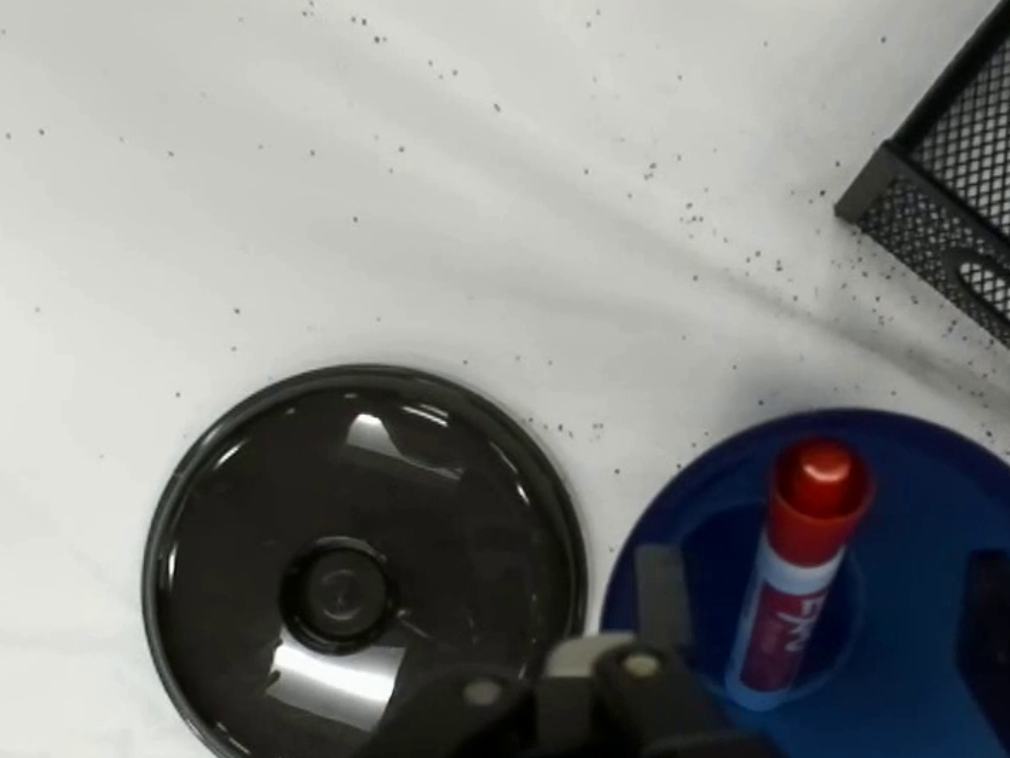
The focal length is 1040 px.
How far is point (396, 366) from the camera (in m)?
0.29
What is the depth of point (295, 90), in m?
0.29
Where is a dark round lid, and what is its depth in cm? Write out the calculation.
Location: (362, 556)
Edge pixels: (156, 664), (540, 451)
Size in the image = √((540 - 156)² + (664 - 451)²) = 439 px
True size ≈ 11.8 cm
Depth = focal length × true size / size in the image = 1040 × 11.8 / 439 = 28.0 cm
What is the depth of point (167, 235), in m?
0.29
